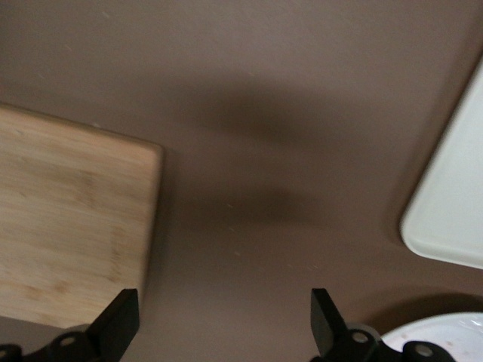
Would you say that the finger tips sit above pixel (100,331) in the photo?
Yes.
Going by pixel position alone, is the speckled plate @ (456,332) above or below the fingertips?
Below.
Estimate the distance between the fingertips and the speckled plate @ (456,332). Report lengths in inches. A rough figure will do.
Approximately 12 inches.
